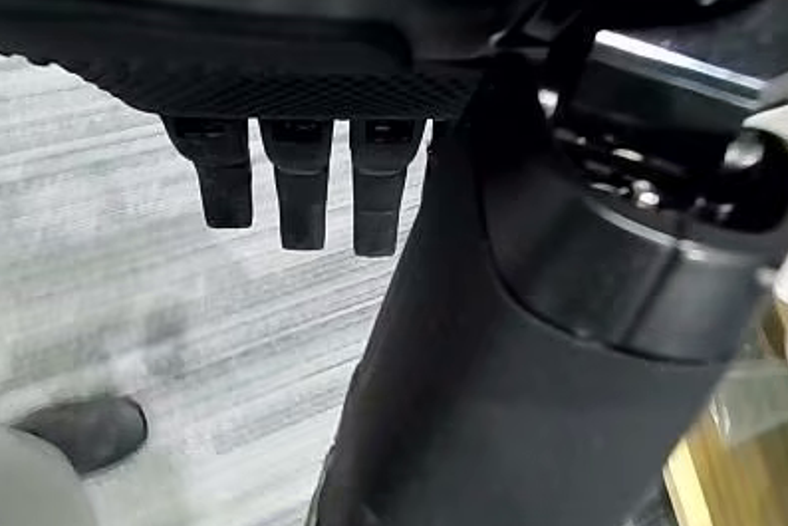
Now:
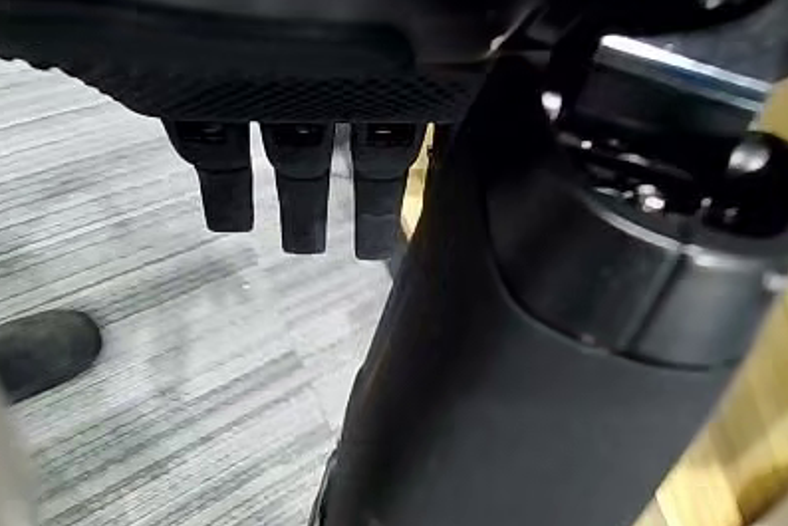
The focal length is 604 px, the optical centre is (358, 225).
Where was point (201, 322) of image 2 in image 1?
hidden
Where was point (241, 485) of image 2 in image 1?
out of view
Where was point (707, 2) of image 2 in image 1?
on the gripper
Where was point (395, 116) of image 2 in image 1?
on the gripper
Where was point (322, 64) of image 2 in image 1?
on the gripper
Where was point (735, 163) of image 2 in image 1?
on the gripper
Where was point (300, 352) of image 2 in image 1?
hidden
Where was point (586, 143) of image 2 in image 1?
on the gripper
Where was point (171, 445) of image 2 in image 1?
hidden
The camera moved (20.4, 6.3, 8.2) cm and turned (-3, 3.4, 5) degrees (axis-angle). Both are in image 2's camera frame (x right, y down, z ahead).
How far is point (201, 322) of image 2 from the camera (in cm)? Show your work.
Same point in image 1: hidden, so can't triangulate
Estimated depth ≈ 58.4 cm
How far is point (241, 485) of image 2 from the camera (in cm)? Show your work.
Same point in image 1: out of view, so can't triangulate
Estimated depth ≈ 58.9 cm
